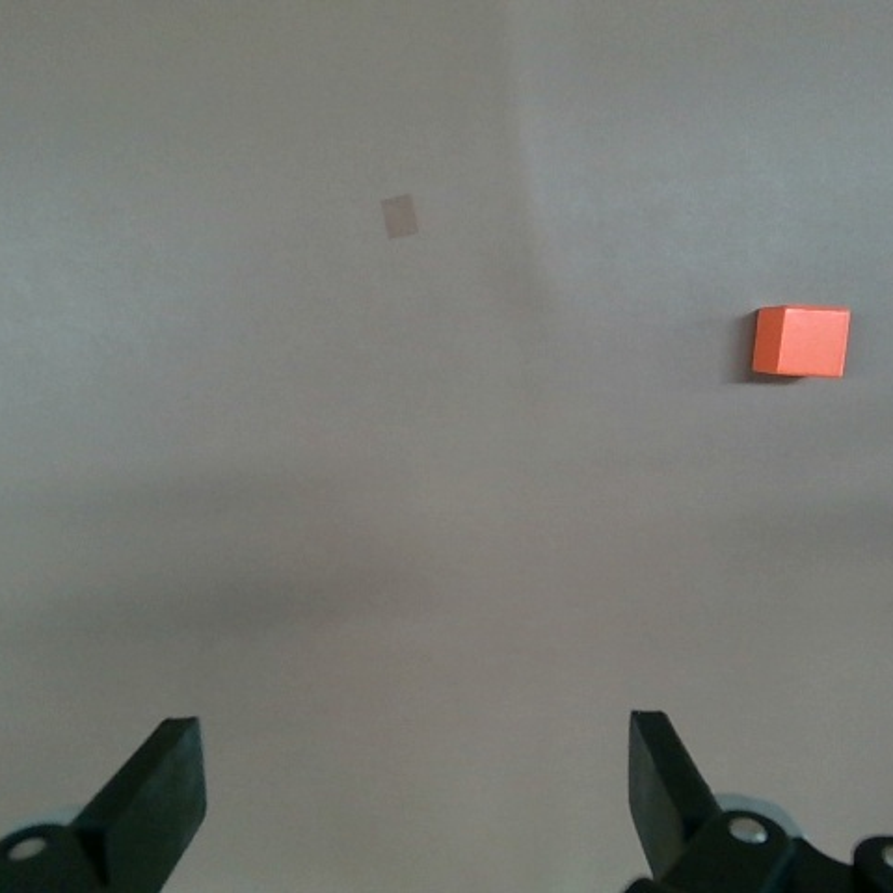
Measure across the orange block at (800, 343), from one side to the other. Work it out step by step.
True span ~ 5.0 cm
Edge pixels: (799, 375), (802, 305)
Span in pixels = sqrt((802 - 799)**2 + (375 - 305)**2) = 70 px
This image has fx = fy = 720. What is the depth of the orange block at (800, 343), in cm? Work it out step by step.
Distance = focal length * true span / span in pixels = 720 * 5.0 / 70 = 51.4 cm
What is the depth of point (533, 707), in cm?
61.1
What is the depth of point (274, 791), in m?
0.623
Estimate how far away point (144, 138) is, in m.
0.536
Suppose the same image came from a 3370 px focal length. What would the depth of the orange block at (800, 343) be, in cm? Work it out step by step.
Distance = focal length * true span / span in pixels = 3370 * 5.0 / 70 = 240.7 cm
